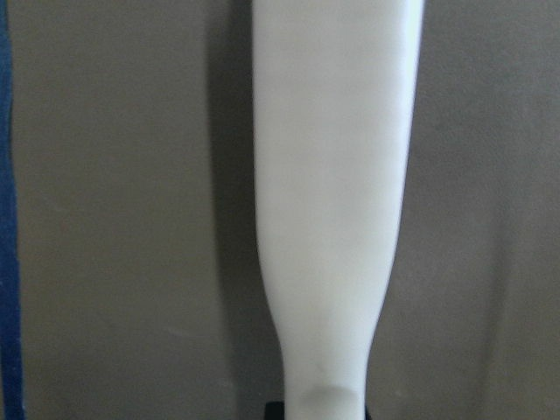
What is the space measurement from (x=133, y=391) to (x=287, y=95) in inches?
5.69

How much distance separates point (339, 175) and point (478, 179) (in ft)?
0.240

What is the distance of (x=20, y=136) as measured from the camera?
15.9 centimetres

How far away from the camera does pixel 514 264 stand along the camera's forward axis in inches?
6.58

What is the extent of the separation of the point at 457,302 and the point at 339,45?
117 mm

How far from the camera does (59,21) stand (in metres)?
0.151

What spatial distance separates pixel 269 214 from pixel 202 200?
0.046 metres

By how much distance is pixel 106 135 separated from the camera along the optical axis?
0.158 metres

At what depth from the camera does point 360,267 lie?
0.122 m

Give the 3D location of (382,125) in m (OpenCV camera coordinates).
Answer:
(0.031, -0.026, 0.125)

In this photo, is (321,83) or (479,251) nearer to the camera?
(321,83)

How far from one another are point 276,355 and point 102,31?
14.7 cm

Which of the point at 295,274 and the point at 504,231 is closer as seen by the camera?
the point at 295,274

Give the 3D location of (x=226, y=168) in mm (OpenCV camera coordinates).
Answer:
(-22, -16, 160)

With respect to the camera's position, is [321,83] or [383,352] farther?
[383,352]

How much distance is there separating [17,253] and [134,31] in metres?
0.102

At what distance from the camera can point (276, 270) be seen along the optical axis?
0.411 feet

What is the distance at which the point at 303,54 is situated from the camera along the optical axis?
0.394ft

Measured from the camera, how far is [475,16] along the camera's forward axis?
150 mm

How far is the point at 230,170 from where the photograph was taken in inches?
6.32

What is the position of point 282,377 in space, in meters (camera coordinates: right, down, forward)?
(0.000, 0.074, 0.177)
